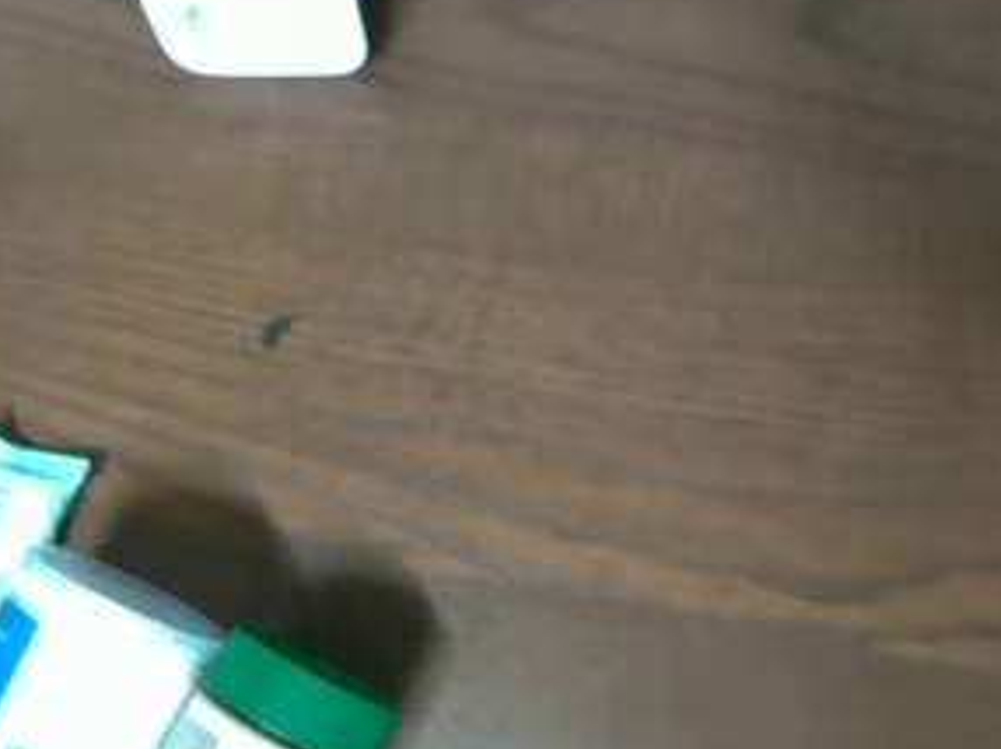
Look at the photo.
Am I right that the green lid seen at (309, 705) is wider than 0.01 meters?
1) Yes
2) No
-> 1
